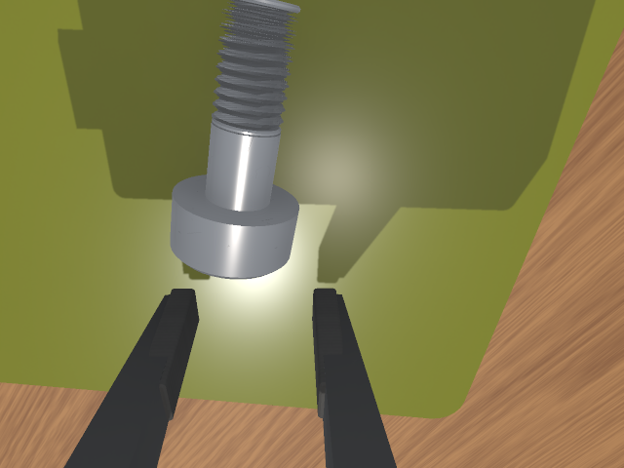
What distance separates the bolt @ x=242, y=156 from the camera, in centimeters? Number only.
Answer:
9.0
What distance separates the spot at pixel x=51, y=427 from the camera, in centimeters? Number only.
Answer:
16.0
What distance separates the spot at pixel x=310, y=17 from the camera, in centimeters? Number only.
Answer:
9.8
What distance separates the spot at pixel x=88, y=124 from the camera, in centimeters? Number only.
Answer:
10.8
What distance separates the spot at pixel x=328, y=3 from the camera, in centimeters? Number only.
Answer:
9.7
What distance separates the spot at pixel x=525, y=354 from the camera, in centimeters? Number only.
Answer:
14.7
